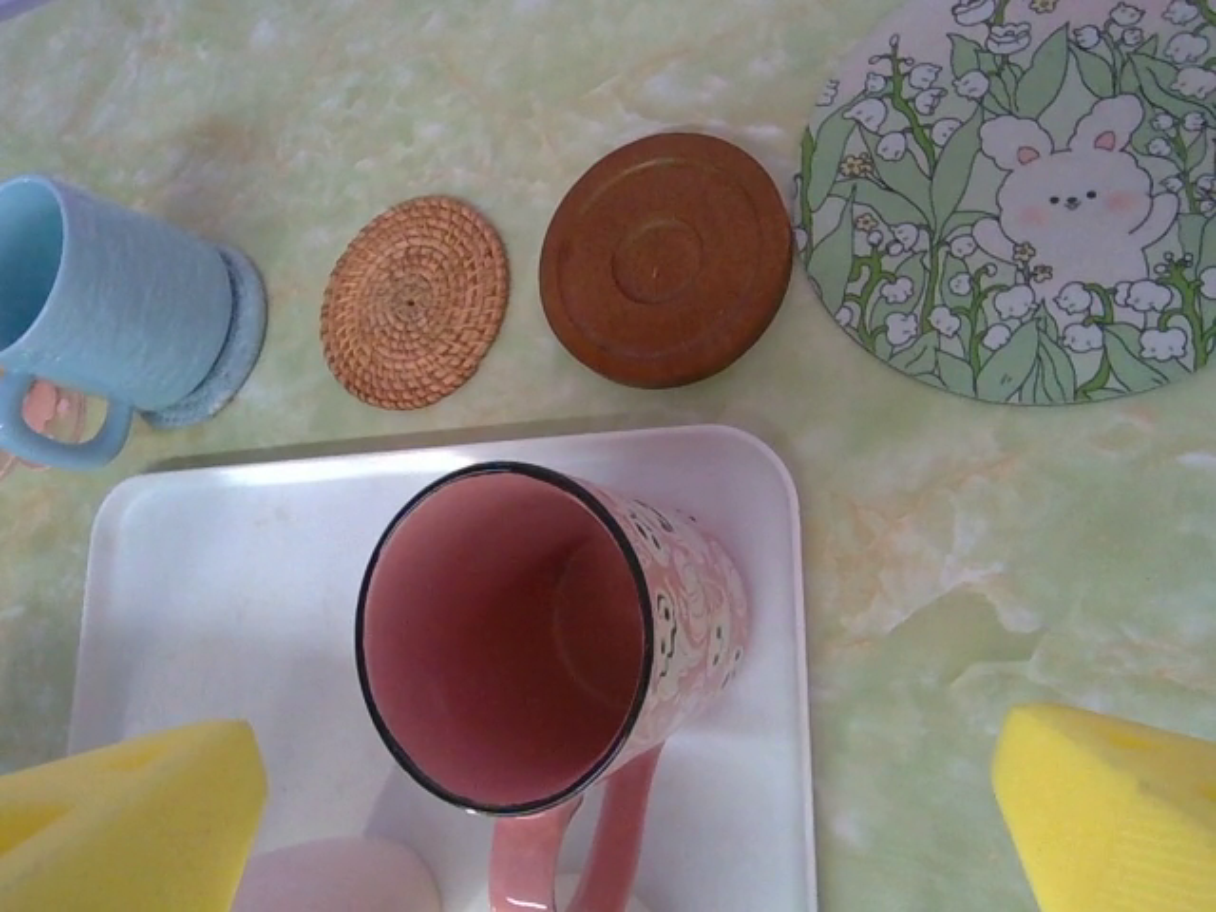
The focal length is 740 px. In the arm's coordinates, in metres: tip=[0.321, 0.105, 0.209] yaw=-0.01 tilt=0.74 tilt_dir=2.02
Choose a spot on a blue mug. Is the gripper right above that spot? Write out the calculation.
Blue mug: pixel (114, 314)
Where the gripper would land: (829, 657)
Offset right in the picture ~ -0.300 m
Offset up in the picture ~ 0.160 m
Picture right, in the arm's axes = (cos(yaw), sin(yaw)) = (cos(-0.01), sin(-0.01)) = (1.000, -0.010)
Picture up, in the arm's axes = (-sin(yaw), cos(yaw)) = (0.010, 1.000)
Move = offset right * picture right + offset up * picture up = -0.300 * (1.000, -0.010) + 0.160 * (0.010, 1.000) = (-0.298, 0.163) m
New position = tip + move = (0.321, 0.105) + (-0.298, 0.163) = (0.023, 0.268) m
Length of the move = sqrt((-0.298)**2 + 0.163**2) = 0.340 m
Lined up (within 0.02 m)? 0.340 >= 0.02, so no
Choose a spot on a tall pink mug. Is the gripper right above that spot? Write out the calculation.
Tall pink mug: pixel (553, 637)
Where the gripper would land: (829, 657)
Offset right in the picture ~ -0.104 m
Offset up in the picture ~ 0.009 m
Picture right, in the arm's axes = (cos(yaw), sin(yaw)) = (cos(-0.01), sin(-0.01)) = (1.000, -0.010)
Picture up, in the arm's axes = (-sin(yaw), cos(yaw)) = (0.010, 1.000)
Move = offset right * picture right + offset up * picture up = -0.104 * (1.000, -0.010) + 0.009 * (0.010, 1.000) = (-0.104, 0.010) m
New position = tip + move = (0.321, 0.105) + (-0.104, 0.010) = (0.217, 0.115) m
Length of the move = sqrt((-0.104)**2 + 0.010**2) = 0.104 m
Lined up (within 0.02 m)? 0.104 >= 0.02, so no
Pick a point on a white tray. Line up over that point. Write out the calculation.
White tray: pixel (209, 570)
Where the gripper would land: (829, 657)
Offset right in the picture ~ -0.308 m
Offset up in the picture ~ 0.045 m
Picture right, in the arm's axes = (cos(yaw), sin(yaw)) = (cos(-0.01), sin(-0.01)) = (1.000, -0.010)
Picture up, in the arm's axes = (-sin(yaw), cos(yaw)) = (0.010, 1.000)
Move = offset right * picture right + offset up * picture up = -0.308 * (1.000, -0.010) + 0.045 * (0.010, 1.000) = (-0.308, 0.048) m
New position = tip + move = (0.321, 0.105) + (-0.308, 0.048) = (0.013, 0.153) m
Length of the move = sqrt((-0.308)**2 + 0.048**2) = 0.312 m
Already lined up (within 0.02 m)? 0.312 >= 0.02, so no
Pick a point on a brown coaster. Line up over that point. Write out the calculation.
Brown coaster: pixel (665, 257)
Where the gripper would land: (829, 657)
Offset right in the picture ~ -0.052 m
Offset up in the picture ~ 0.163 m
Picture right, in the arm's axes = (cos(yaw), sin(yaw)) = (cos(-0.01), sin(-0.01)) = (1.000, -0.010)
Picture up, in the arm's axes = (-sin(yaw), cos(yaw)) = (0.010, 1.000)
Move = offset right * picture right + offset up * picture up = -0.052 * (1.000, -0.010) + 0.163 * (0.010, 1.000) = (-0.050, 0.164) m
New position = tip + move = (0.321, 0.105) + (-0.050, 0.164) = (0.271, 0.269) m
Length of the move = sqrt((-0.050)**2 + 0.164**2) = 0.171 m
Already lined up (within 0.02 m)? 0.171 >= 0.02, so no
